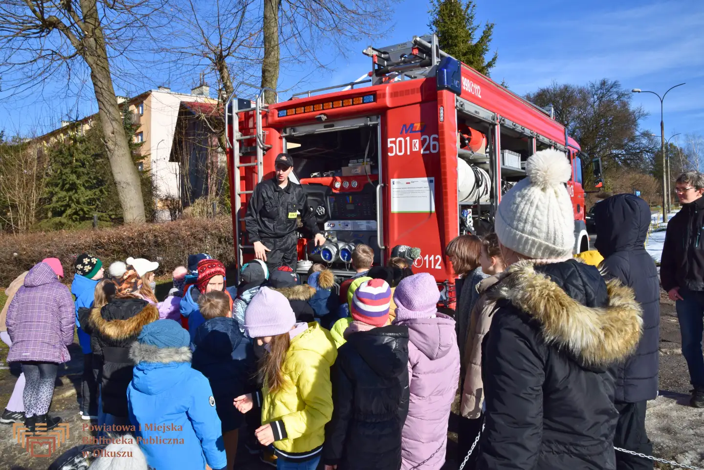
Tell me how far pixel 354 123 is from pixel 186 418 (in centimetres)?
361

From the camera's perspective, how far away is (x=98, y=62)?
40.1ft

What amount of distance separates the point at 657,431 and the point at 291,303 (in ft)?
9.46

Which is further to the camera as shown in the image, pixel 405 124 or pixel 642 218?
pixel 405 124

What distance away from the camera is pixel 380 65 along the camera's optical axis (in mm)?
6508

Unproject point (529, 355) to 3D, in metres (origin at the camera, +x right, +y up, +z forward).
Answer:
(0.55, -0.37, 1.51)

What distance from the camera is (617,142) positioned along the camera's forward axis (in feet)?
135

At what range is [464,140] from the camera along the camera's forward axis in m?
5.59

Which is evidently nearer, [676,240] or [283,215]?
[676,240]

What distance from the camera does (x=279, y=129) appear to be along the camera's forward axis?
5891 millimetres

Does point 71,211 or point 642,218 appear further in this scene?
point 71,211

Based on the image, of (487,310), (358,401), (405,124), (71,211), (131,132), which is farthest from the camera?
(131,132)

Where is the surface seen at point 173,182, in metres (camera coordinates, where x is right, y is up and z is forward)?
(-11.00, 3.21, 30.05)

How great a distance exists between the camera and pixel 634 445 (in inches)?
106

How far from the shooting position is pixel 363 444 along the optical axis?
2275 millimetres

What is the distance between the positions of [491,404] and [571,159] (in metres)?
8.27

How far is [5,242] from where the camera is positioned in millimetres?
11875

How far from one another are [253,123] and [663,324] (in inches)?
238

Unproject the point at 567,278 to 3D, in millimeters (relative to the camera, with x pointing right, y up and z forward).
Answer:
(706, -142, 1599)

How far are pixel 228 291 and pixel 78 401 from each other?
1.77 meters

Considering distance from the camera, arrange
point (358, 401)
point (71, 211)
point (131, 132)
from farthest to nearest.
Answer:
point (131, 132) > point (71, 211) > point (358, 401)

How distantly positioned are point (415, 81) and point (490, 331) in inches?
148

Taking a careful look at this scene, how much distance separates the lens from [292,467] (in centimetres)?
241
